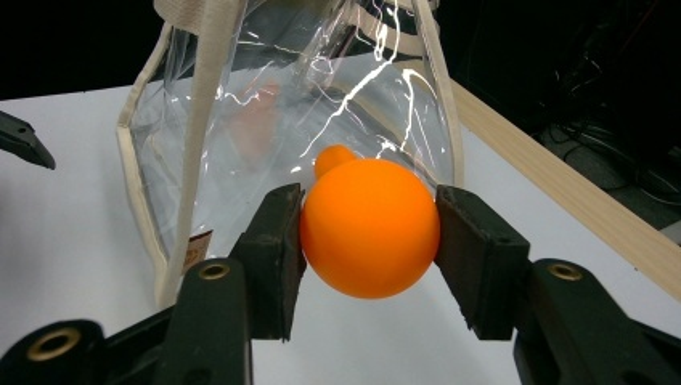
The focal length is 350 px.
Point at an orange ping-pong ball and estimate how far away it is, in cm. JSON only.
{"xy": [370, 220], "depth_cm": 7.7}
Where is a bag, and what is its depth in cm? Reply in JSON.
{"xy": [277, 77], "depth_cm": 41.0}
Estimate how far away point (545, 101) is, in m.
1.530
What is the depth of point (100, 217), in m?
0.262
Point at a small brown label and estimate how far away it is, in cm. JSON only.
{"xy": [199, 241], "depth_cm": 19.9}
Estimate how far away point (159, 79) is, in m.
0.315
